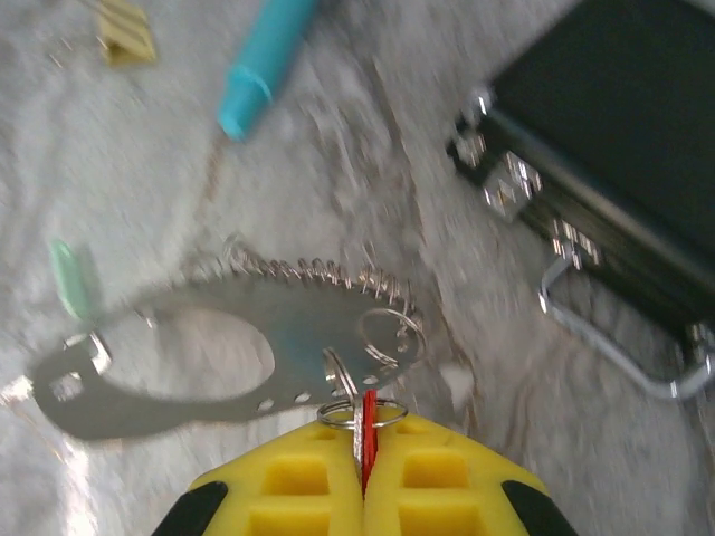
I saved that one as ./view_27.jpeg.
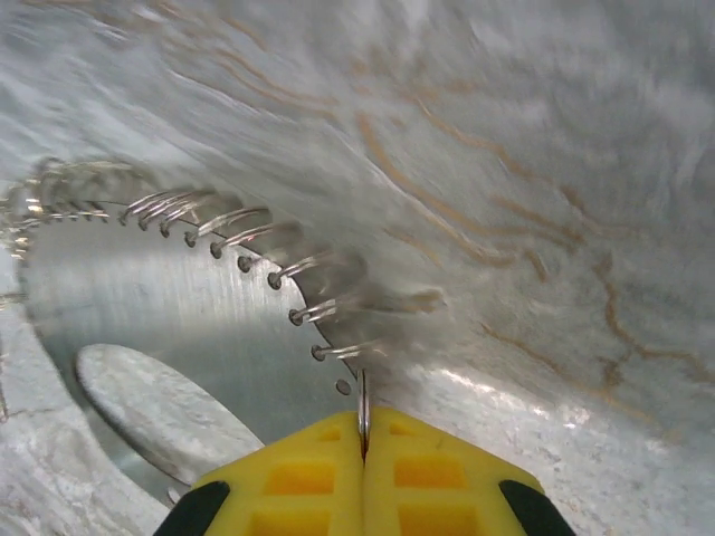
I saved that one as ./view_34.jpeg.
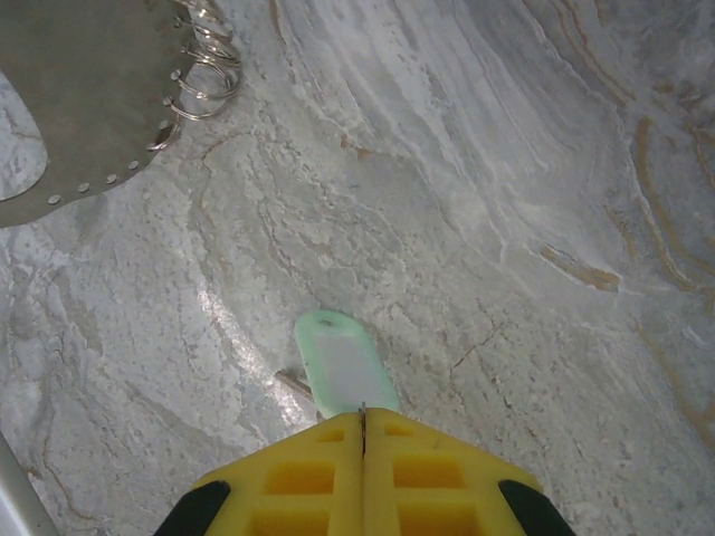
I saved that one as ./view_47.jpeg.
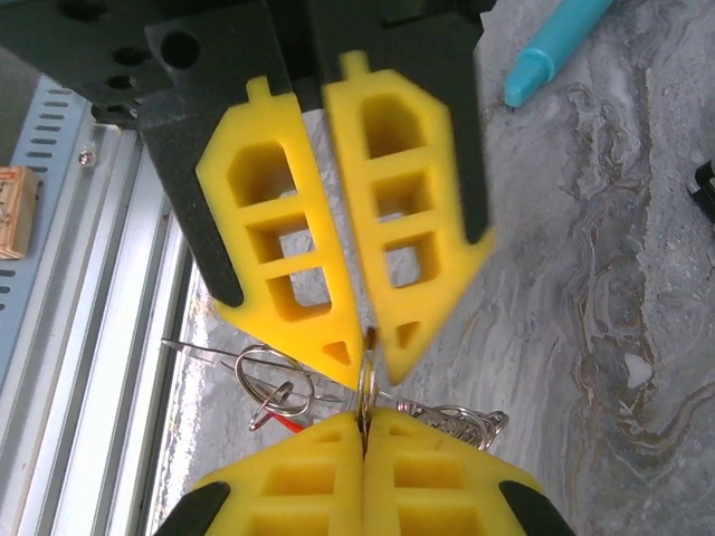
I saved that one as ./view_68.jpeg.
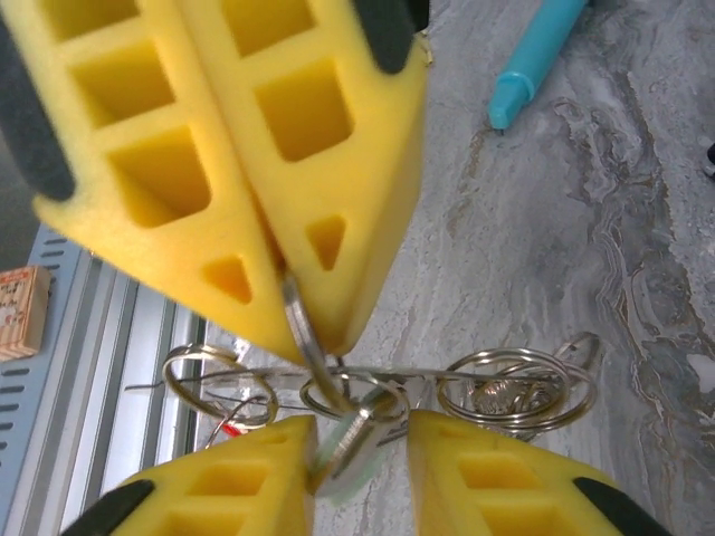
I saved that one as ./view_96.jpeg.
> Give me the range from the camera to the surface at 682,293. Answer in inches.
Its depth is about 10.4 inches.
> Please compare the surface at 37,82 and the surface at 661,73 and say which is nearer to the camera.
That would be the surface at 37,82.
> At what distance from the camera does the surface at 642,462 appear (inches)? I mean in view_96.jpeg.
The depth is 8.8 inches.
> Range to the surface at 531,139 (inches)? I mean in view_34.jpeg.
Maybe 3.8 inches.
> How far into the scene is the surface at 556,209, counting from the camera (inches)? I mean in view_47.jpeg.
That's 5.3 inches.
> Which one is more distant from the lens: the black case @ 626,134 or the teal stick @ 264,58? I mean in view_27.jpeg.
Farther: the teal stick
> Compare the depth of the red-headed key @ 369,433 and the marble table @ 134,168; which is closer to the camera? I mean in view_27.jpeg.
It looks like the red-headed key is nearer.
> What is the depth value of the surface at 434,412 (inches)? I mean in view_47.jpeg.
5.3 inches from the camera.
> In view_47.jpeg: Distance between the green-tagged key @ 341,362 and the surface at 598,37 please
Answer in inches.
That's roughly 5.0 inches.
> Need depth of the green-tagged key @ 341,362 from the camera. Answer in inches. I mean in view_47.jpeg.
That's 4.8 inches.
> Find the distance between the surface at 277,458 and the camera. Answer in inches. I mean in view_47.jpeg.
The camera is 2.8 inches from the surface at 277,458.
